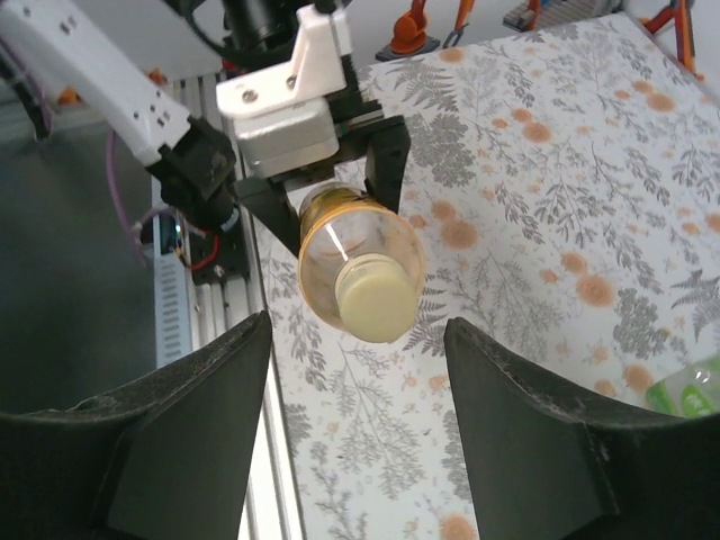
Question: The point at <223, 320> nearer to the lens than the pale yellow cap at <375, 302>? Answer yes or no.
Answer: No.

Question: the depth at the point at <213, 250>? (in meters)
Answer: 0.562 m.

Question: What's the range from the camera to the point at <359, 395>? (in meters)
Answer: 0.473 m.

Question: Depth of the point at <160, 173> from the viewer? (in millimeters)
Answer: 470 mm.

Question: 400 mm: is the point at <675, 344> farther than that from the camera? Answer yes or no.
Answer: Yes.

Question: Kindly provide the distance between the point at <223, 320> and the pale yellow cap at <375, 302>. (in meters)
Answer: 0.403 m.

